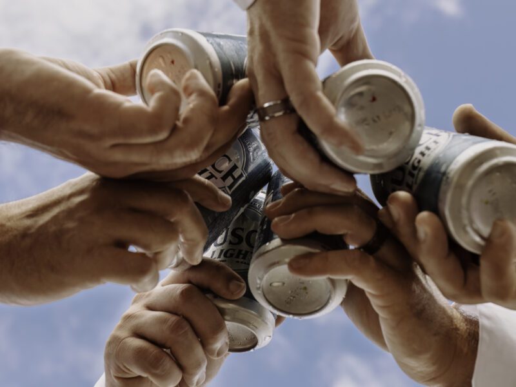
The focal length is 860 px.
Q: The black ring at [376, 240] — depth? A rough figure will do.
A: Roughly 0.52 metres.
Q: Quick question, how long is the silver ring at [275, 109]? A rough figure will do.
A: Roughly 0.02 metres.
